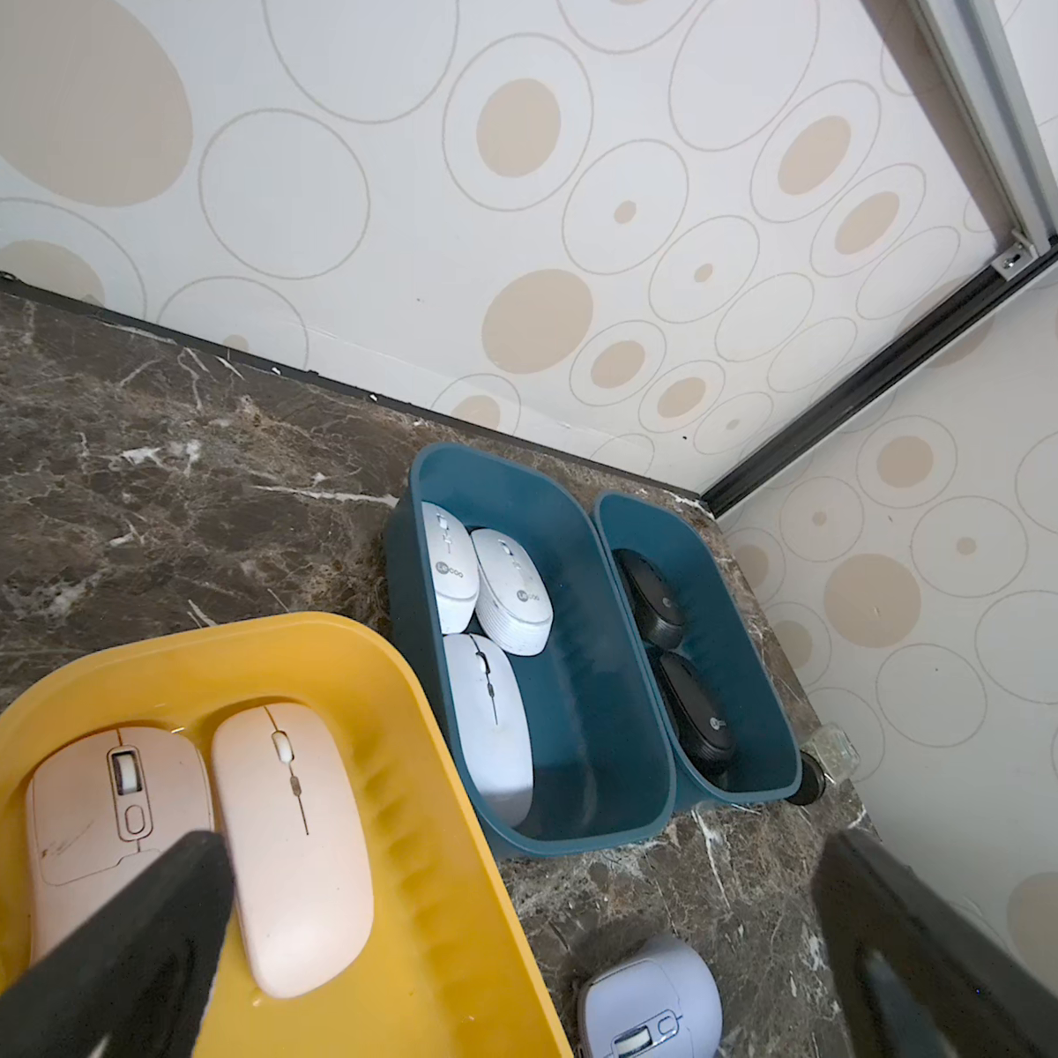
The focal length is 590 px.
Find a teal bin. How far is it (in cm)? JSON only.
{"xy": [764, 773], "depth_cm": 46.6}
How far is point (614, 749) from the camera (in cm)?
39.4
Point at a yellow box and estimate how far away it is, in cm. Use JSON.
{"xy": [441, 989], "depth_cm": 27.1}
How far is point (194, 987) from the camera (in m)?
0.084
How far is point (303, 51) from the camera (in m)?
0.327
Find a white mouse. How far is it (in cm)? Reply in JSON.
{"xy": [511, 607], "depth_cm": 40.3}
